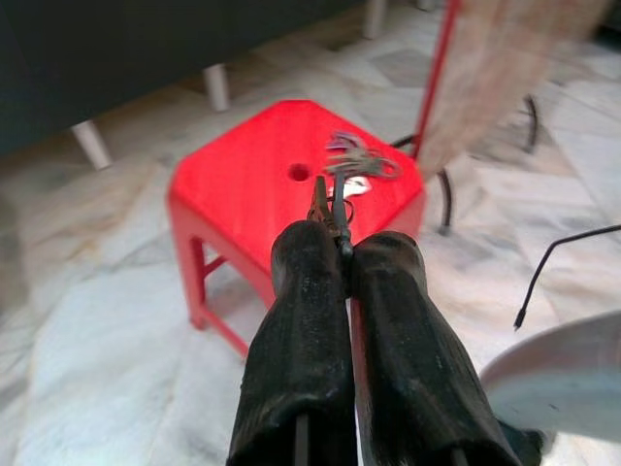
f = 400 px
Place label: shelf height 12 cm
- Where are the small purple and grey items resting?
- They are on top of the red stool.
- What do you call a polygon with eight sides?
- A polygon with eight sides is called an octagon.
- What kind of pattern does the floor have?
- The floor has a marble-like pattern in pale grey, white and beige.
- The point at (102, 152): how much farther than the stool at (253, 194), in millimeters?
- 565 millimeters
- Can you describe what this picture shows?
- A black two-fingered gripper reaches toward a red plastic stool with a few small items on it, standing on a pale tiled floor.
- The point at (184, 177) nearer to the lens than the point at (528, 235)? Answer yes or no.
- yes
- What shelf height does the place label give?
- 12 cm
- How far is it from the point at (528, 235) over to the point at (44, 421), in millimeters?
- 1155 millimeters
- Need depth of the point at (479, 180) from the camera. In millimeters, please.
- 1138 millimeters
